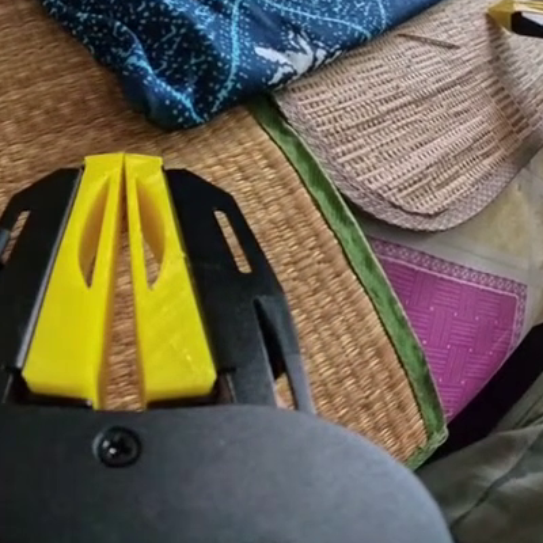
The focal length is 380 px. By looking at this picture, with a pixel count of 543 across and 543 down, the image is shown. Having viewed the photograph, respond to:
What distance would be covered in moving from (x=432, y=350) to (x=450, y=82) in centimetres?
23.2

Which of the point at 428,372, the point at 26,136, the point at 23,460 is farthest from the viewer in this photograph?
the point at 428,372

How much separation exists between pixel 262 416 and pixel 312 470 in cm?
1.2

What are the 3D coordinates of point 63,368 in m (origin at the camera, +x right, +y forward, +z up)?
(-0.036, 0.063, -0.020)

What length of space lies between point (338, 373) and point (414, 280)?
8.9 cm

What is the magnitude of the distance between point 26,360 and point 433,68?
1.248 feet

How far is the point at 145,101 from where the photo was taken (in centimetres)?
18.1

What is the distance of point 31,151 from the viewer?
17.8 cm

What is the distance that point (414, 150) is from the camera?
287 millimetres

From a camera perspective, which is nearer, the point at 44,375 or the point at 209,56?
the point at 44,375

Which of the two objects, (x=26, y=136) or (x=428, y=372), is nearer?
(x=26, y=136)

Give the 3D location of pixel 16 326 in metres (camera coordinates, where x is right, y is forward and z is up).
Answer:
(-0.047, 0.064, -0.014)

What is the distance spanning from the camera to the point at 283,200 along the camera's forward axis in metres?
0.229

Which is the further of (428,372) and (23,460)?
(428,372)

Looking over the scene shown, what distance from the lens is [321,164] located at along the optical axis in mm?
239

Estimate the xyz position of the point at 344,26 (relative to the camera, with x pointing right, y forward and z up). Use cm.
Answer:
(7.0, 26.6, 18.3)

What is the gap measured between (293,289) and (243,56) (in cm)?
14.3

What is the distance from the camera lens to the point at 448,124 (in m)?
0.309

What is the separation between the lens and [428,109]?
304 millimetres

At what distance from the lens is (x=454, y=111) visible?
316mm

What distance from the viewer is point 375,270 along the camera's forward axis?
24.2cm

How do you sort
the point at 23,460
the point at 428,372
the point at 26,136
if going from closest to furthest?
the point at 23,460, the point at 26,136, the point at 428,372

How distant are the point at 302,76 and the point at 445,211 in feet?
0.480
